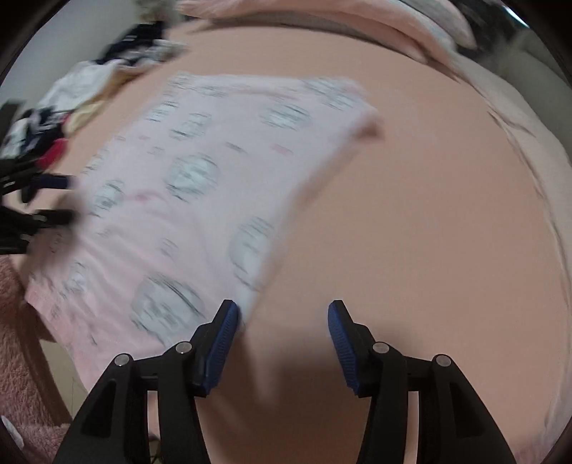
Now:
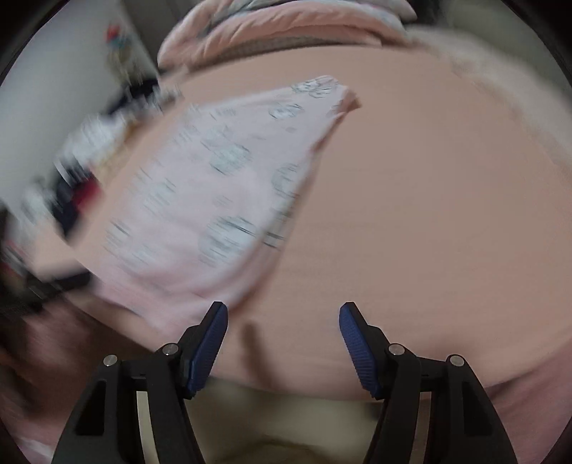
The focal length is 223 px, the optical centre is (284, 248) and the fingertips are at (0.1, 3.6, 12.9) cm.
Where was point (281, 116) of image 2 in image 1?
[279, 122]
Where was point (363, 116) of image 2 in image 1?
[380, 153]
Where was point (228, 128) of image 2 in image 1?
[208, 120]
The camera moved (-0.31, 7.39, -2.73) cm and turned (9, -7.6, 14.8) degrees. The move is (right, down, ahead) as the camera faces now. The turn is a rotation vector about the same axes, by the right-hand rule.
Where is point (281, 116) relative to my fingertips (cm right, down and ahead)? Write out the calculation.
In image 1: (279, 122)
Lens distortion: too large to triangulate
Depth ≈ 22.8 cm
Right of the camera ≈ -0.3 cm
Down from the camera ≈ -15.5 cm
Offset = (right, down, depth) - fingertips = (-0.3, -15.5, 22.8) - (0.1, 3.6, 12.9) = (-0.4, -19.1, 9.9) cm
Would the fingertips close on that exact spot? no
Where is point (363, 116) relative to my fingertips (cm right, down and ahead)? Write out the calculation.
In image 1: (380, 153)
Lens distortion: too large to triangulate
Depth ≈ 19.6 cm
Right of the camera ≈ 8.5 cm
Down from the camera ≈ -14.2 cm
Offset = (right, down, depth) - fingertips = (8.5, -14.2, 19.6) - (0.1, 3.6, 12.9) = (8.4, -17.8, 6.7) cm
Would the fingertips close on that exact spot? no
